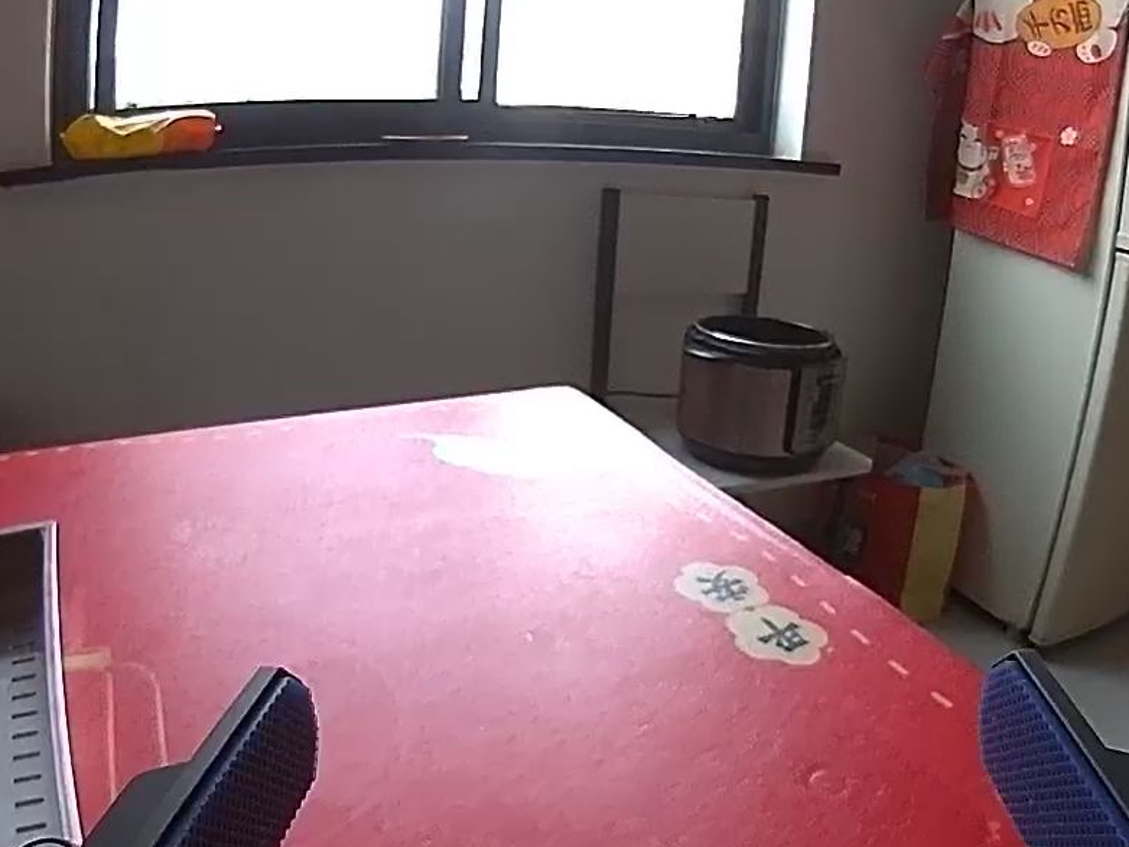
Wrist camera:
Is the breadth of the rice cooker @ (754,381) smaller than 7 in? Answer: no
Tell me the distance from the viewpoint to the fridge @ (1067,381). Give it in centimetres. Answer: 160.0 cm
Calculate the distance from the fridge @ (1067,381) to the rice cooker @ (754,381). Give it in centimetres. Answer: 69.2 cm
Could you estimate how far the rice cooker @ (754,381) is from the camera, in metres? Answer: 1.387 m
